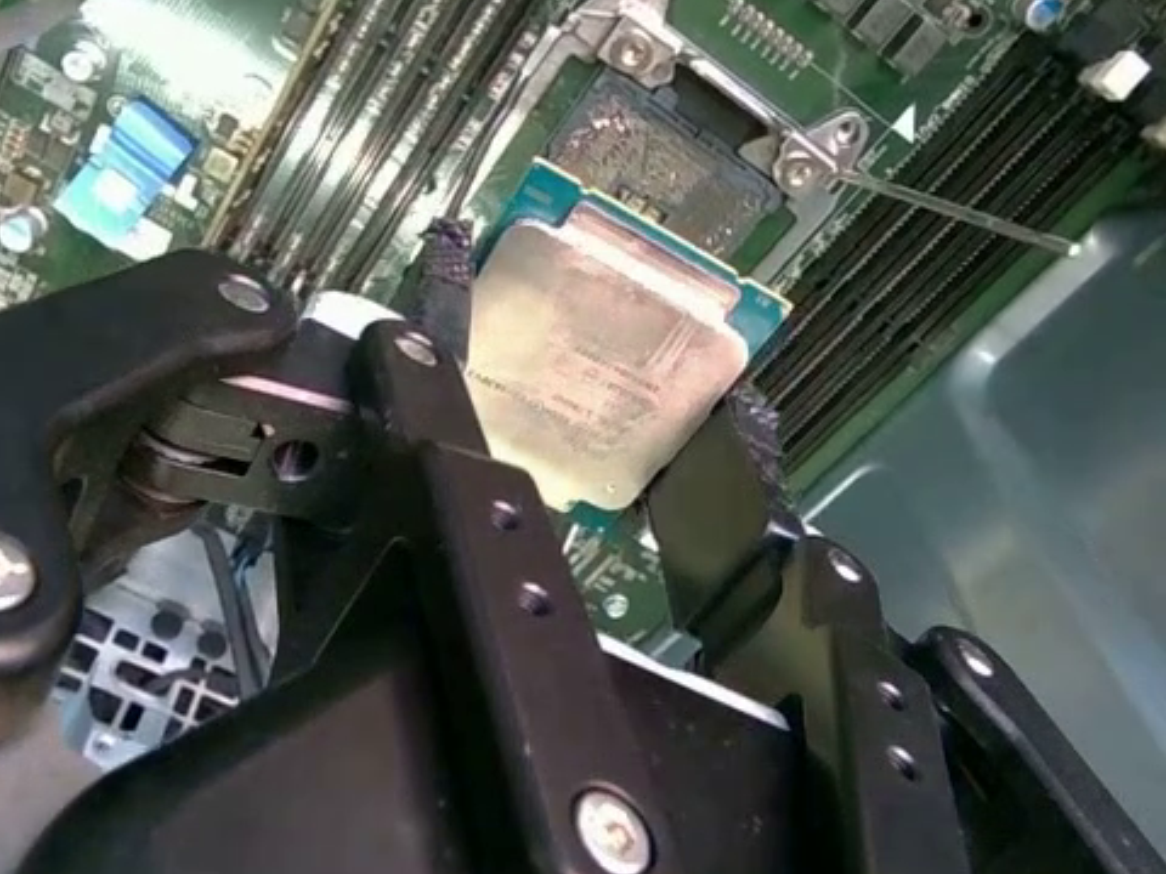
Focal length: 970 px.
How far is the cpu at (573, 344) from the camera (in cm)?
15.3
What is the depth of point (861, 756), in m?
0.083
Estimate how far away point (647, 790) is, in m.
0.066
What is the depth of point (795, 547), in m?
0.124
